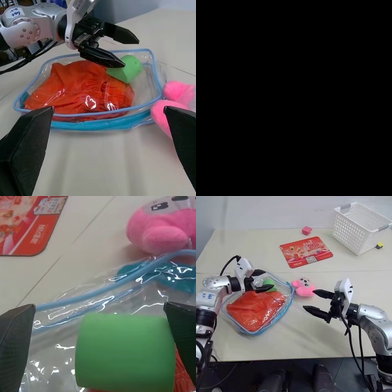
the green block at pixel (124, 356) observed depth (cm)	9.0
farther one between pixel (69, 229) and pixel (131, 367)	pixel (69, 229)
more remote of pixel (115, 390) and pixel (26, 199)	pixel (26, 199)
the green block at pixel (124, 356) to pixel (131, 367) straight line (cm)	0.6
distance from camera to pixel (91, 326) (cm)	10.1
